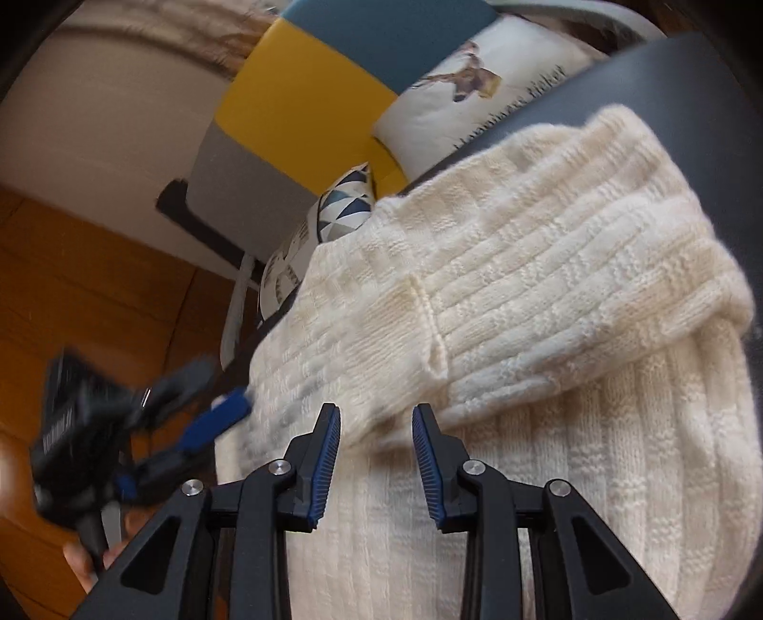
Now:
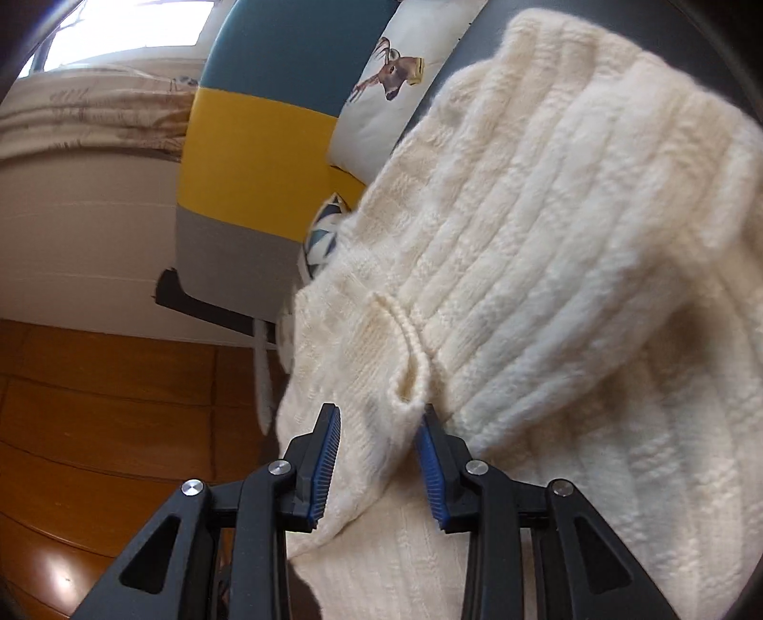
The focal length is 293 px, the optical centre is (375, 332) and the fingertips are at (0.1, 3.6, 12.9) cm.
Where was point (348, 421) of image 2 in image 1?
[348, 370]
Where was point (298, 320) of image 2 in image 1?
[311, 269]
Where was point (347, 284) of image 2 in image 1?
[374, 254]
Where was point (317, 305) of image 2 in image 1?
[334, 262]
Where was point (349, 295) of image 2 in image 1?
[372, 264]
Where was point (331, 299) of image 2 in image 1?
[352, 261]
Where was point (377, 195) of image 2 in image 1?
[430, 192]
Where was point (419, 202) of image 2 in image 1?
[466, 214]
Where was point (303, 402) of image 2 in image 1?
[293, 344]
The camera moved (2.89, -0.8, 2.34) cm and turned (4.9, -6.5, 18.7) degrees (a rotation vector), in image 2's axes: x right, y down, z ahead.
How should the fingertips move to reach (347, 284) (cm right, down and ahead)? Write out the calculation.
Same point in image 1: (374, 254)
Lens distortion: small
Without the rotation = (374, 254) rotated by (-4.9, 6.5, -18.7) degrees = (386, 279)
Shift in x = 386 - 347 = 39 px
Pixels from centre = 386 - 375 = 11 px
Depth = (focal length * move right - pixels from centre * move ahead) / shift = (293 * 2.89 - 11 * 2.34) / 39 = (846.77 - 25.74) / 39 = 821.03 / 39 = 21.1 cm
Right of the camera = (x - centre x) * depth / focal length = (347 - 375) * 21.1 / 293 = -2.0 cm
Down from the camera = (y - centre y) * depth / focal length = (284 - 332) * 21.1 / 293 = -3.5 cm
From the fingertips = (right, down, depth) - fingertips = (-2.0, -3.5, 21.1) - (0.1, 3.6, 12.9) = (-2.1, -7.1, 8.2) cm
If I closed now, would that point be between the fingertips? no
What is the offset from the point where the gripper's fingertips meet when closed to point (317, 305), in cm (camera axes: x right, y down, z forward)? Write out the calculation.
Same point in image 1: (334, 262)
Lens distortion: small
Without the rotation = (334, 262) rotated by (-4.9, 6.5, -18.7) degrees = (352, 299)
Shift in x = 352 - 317 = 35 px
Pixels from centre = 352 - 375 = -23 px
Depth = (focal length * move right - pixels from centre * move ahead) / shift = (293 * 2.89 - (-23) * 2.34) / 35 = (846.77 - (-53.82)) / 35 = 900.59 / 35 = 25.7 cm
Right of the camera = (x - centre x) * depth / focal length = (317 - 375) * 25.7 / 293 = -5.1 cm
Down from the camera = (y - centre y) * depth / focal length = (305 - 332) * 25.7 / 293 = -2.4 cm
From the fingertips = (right, down, depth) - fingertips = (-5.1, -2.4, 25.7) - (0.1, 3.6, 12.9) = (-5.2, -6.0, 12.8) cm
If I closed now, would that point be between the fingertips? no
